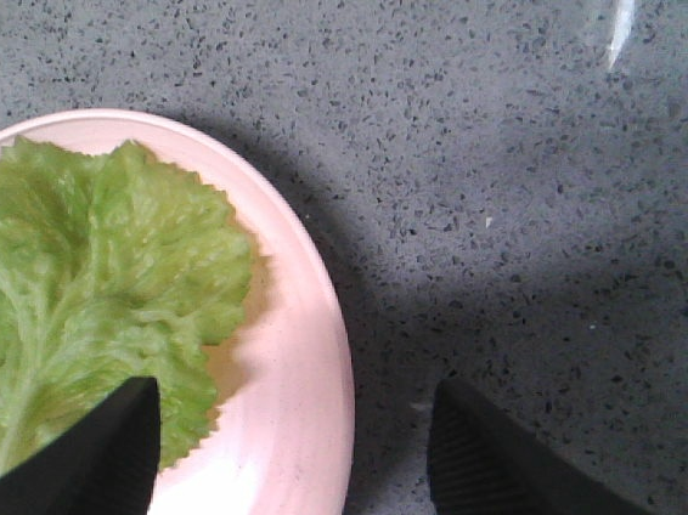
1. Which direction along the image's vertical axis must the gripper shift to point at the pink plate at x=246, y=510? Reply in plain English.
The gripper should go down.
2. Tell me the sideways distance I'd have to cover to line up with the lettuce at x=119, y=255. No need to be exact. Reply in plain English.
Around 58 millimeters left.
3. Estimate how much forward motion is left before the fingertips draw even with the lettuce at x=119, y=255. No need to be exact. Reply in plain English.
Close to 86 millimeters.
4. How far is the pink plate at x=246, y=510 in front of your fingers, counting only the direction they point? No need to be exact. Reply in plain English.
About 46 millimeters, forward only.
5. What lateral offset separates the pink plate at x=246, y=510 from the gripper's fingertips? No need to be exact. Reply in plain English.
It's 16 millimeters left.
